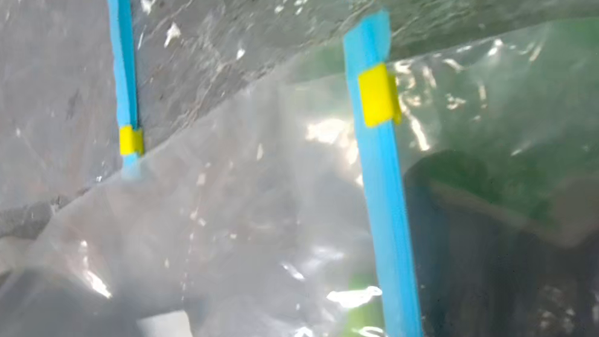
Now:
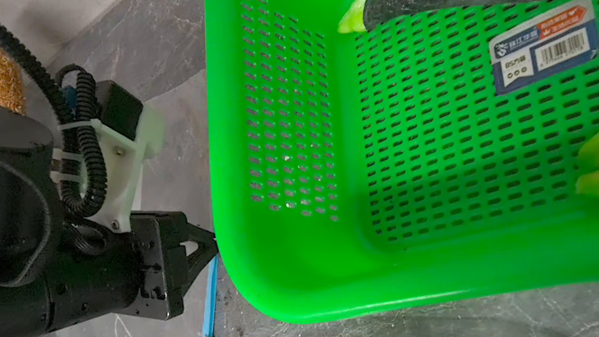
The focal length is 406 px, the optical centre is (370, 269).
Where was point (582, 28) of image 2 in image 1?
out of view
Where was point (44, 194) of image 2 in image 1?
moved
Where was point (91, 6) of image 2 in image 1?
out of view
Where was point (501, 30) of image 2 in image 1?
out of view
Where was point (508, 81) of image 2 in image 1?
out of view
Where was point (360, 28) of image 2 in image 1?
out of view
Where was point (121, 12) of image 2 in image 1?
out of view
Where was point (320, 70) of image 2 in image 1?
out of view
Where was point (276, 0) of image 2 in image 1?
out of view
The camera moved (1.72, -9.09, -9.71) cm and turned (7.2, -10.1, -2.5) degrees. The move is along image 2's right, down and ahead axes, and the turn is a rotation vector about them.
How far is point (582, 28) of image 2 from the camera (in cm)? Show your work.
Match in image 1: out of view, so can't triangulate
Estimated depth ≈ 21.8 cm
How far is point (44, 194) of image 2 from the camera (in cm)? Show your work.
Match in image 1: it moved, so can't triangulate
Estimated depth ≈ 17.9 cm
